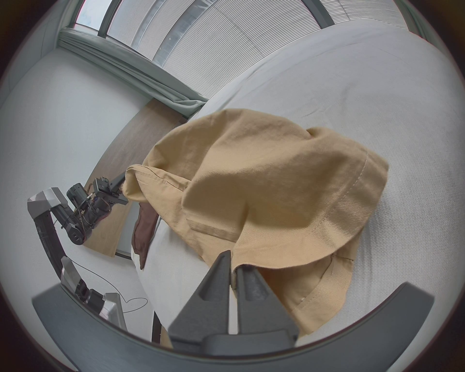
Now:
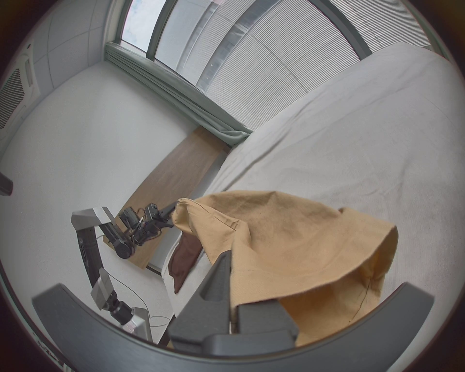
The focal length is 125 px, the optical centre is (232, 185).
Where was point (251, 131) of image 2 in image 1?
[206, 100]
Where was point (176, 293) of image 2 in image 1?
[142, 269]
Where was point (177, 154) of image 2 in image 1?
[129, 130]
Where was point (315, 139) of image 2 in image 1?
[261, 89]
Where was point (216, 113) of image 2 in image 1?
[169, 83]
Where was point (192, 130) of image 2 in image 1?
[145, 104]
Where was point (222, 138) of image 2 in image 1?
[176, 108]
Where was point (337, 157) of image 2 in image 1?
[279, 95]
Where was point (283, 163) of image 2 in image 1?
hidden
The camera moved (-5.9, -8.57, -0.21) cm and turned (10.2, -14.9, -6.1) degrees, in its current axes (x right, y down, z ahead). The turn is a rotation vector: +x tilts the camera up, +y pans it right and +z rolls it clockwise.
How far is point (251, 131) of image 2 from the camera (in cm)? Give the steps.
Same point in image 1: (206, 100)
Lens distortion: too large to triangulate
Depth by eye ≈ 125.5 cm
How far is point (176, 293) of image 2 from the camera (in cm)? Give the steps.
Same point in image 1: (142, 269)
Lens distortion: too large to triangulate
Depth by eye ≈ 40.5 cm
